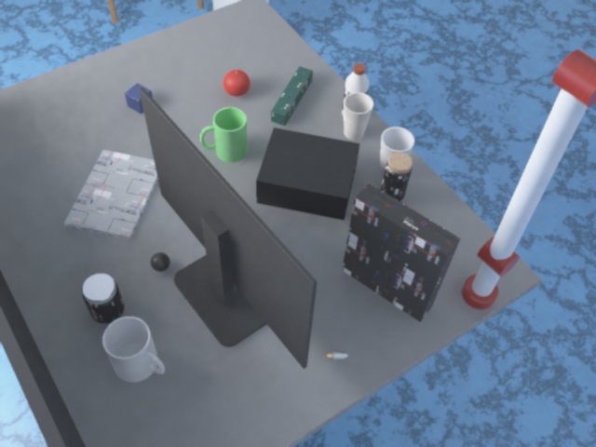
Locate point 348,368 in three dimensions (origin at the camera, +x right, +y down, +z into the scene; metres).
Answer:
(0.104, 0.296, 1.376)

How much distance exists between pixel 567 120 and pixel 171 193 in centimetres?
80.4

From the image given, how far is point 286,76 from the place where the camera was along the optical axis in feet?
6.137

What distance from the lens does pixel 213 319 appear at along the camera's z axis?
55.77 inches

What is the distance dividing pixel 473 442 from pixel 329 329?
30.44 inches

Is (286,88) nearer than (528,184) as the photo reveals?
No

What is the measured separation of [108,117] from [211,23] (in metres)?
0.461

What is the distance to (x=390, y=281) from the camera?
141.0cm

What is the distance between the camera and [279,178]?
5.078 ft

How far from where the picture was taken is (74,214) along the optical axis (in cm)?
155.8

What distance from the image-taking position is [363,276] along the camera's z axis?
4.810 feet

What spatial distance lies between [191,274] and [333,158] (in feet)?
1.408

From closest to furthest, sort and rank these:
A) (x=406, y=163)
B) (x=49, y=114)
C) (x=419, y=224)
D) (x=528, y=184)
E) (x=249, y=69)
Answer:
1. (x=528, y=184)
2. (x=419, y=224)
3. (x=406, y=163)
4. (x=49, y=114)
5. (x=249, y=69)

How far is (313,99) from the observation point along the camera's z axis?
182.4cm

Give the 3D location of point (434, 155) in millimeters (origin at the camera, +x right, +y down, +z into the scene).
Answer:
(518, -260, 2553)

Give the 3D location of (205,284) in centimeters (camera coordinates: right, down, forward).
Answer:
(-20.2, 13.3, 146.5)

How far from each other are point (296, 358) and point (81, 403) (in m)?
0.431

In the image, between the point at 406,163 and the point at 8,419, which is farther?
the point at 8,419

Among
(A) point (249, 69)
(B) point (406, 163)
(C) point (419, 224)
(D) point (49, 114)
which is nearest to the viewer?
(C) point (419, 224)

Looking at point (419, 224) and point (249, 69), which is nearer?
point (419, 224)

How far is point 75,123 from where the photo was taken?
5.706ft

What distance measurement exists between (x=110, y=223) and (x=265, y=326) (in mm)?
441

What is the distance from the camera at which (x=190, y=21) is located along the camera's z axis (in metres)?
1.992
